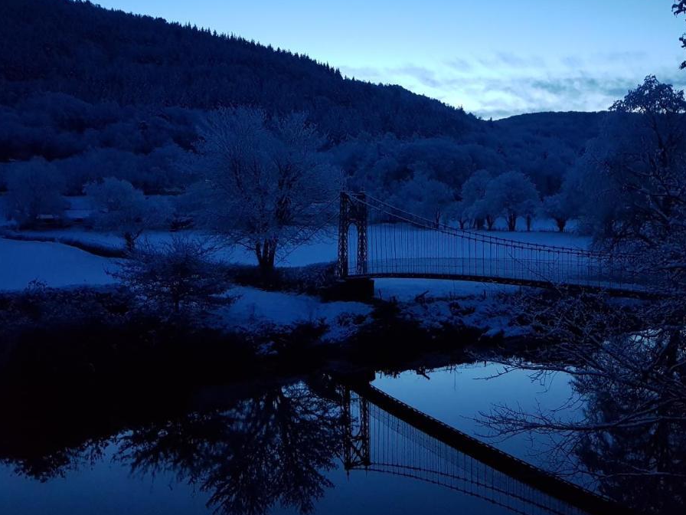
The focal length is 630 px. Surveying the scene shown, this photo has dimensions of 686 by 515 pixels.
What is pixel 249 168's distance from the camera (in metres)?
25.6

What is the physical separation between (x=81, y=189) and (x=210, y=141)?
21.7m

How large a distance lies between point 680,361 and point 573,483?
4.87 m

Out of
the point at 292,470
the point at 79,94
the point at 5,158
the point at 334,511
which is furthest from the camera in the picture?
the point at 79,94

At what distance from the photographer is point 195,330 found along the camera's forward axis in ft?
65.4

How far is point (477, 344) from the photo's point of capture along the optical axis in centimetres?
2221

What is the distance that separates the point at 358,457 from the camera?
13.2m

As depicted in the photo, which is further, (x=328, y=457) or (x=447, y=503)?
(x=328, y=457)

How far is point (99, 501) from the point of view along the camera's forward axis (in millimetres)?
11275

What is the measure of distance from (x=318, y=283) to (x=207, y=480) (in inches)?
489

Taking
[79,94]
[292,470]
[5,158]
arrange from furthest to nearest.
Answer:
[79,94]
[5,158]
[292,470]

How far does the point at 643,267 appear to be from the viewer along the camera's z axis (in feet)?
19.4

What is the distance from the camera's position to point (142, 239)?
31.7 meters

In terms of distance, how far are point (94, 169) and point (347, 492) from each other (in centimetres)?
4046

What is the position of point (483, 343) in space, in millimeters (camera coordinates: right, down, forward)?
(4982, 3051, 22198)

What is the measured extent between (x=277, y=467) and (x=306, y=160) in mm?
15412

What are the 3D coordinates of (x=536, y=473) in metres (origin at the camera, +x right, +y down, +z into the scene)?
(3.37, 3.77, 10.85)

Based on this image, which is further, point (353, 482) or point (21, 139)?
point (21, 139)

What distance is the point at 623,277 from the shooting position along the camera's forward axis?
13.9 meters

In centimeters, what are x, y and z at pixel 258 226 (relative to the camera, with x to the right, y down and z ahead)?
(-321, -118, 2456)

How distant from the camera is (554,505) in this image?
32.1 ft

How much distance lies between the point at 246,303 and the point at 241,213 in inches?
164

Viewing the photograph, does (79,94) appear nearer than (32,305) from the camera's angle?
No
